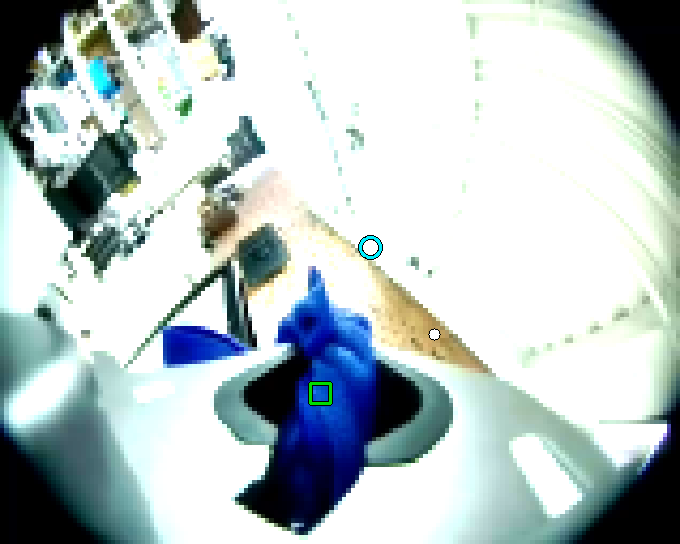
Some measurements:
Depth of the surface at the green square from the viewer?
5.7 centimetres.

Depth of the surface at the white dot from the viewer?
126.2 centimetres.

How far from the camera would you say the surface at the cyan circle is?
213.7 centimetres.

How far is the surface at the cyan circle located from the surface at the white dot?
132.0 centimetres.

